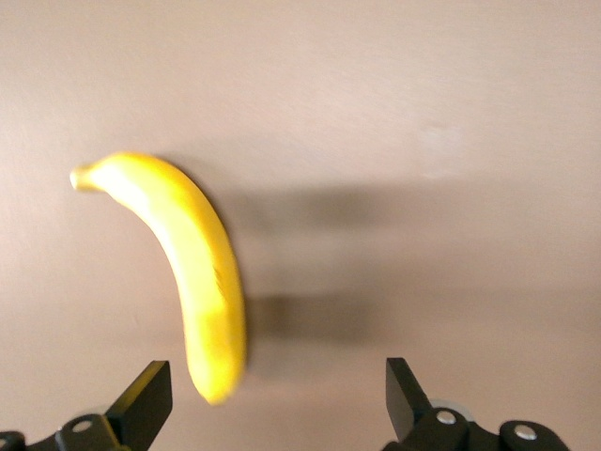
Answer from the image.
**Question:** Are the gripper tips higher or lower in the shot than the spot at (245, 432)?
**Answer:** higher

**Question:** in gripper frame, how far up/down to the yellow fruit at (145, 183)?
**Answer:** 8.5 cm up

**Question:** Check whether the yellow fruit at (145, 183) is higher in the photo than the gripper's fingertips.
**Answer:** yep

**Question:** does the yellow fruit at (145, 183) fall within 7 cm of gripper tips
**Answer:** nope

